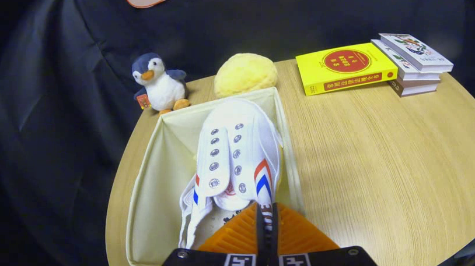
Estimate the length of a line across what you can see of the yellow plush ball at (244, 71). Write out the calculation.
Real size ≈ 15.2 cm
Opposite edges: (214, 79), (274, 65)
Size in the image = √((274 − 214)² + (79 − 65)²) = 62 px
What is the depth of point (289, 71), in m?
0.575
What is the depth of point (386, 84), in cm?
45.2
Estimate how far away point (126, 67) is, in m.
0.706
